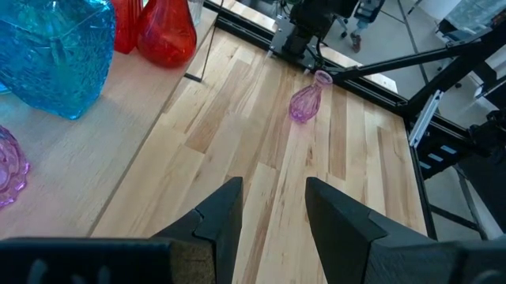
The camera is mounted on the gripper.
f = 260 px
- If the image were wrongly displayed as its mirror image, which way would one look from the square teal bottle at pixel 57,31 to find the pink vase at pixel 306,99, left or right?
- Left.
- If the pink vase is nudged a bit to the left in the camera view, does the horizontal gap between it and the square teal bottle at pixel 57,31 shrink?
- Yes.
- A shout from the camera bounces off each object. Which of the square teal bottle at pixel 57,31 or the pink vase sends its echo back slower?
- The pink vase.
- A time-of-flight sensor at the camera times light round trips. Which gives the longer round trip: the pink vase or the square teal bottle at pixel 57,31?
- The pink vase.
